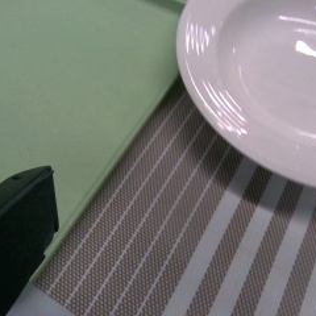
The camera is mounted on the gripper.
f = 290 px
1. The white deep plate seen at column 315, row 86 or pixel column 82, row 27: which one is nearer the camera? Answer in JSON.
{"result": "white deep plate seen at column 315, row 86"}
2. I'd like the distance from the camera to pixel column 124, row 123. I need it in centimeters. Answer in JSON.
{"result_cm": 21.5}
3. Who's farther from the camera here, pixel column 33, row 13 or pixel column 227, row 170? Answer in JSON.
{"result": "pixel column 33, row 13"}
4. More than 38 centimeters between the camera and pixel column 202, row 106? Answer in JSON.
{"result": false}
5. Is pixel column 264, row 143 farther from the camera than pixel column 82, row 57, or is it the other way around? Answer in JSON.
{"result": "pixel column 82, row 57"}
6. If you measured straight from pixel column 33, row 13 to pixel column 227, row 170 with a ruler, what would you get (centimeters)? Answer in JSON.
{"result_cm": 22.4}
